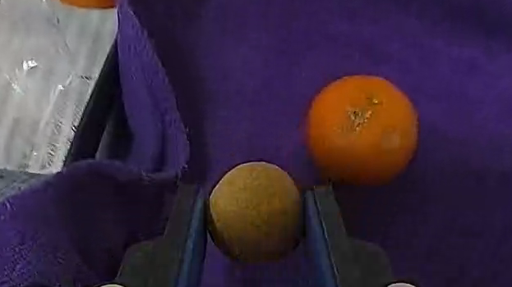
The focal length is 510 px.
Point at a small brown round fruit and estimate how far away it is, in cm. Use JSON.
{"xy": [254, 210], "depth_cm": 10.9}
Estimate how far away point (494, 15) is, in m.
0.251
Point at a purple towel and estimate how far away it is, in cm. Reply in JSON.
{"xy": [468, 37], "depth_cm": 25.3}
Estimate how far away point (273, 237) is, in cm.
10.8
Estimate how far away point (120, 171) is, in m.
0.135
